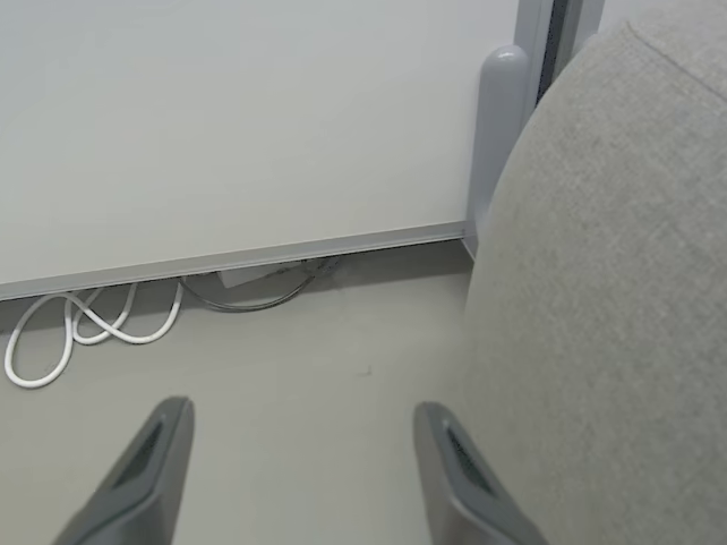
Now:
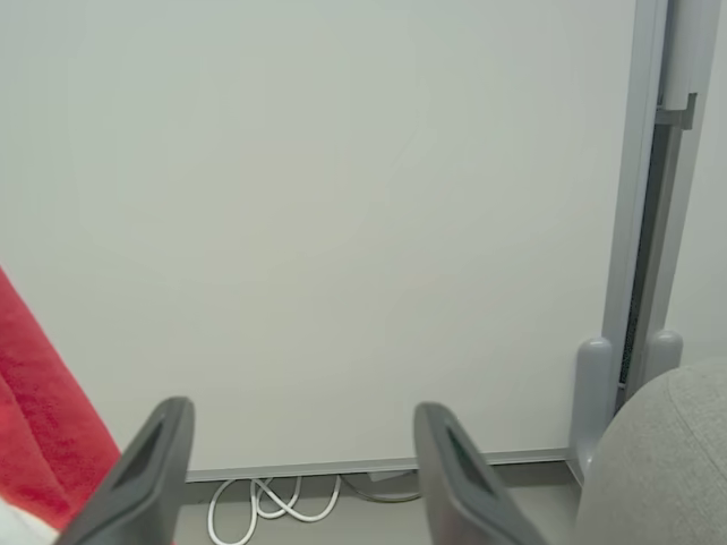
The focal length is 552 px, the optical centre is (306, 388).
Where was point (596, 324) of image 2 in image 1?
[507, 26]
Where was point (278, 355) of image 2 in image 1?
[38, 91]
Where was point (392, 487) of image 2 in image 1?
[250, 292]
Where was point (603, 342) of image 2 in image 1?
[515, 53]
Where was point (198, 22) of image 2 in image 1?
out of view
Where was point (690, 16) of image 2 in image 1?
out of view
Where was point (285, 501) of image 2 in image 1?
[110, 321]
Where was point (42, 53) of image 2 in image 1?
out of view
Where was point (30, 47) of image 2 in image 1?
out of view
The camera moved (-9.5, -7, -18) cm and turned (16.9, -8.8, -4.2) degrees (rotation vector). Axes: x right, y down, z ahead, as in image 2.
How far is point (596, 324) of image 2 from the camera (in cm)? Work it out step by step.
Same point in image 1: (507, 26)
Lens distortion: too large to triangulate
Depth by eye ≈ 66.1 cm
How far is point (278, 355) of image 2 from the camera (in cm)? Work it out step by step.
Same point in image 1: (38, 91)
Lens distortion: small
With the camera's turn undone = (38, 91) rotated by (-16.9, 8.8, 4.2) degrees = (171, 274)
Parallax in x = 171 − 278 = -107 px
Pixels from centre = 171 − 306 = -135 px
Depth = (focal length × move right − pixels from centre × move ahead) / parallax = (552 × (-9.5) − (-135) × (-18)) / (-107) = (-5244 − 2430) / (-107) = -7674 / (-107) = 71.7 cm
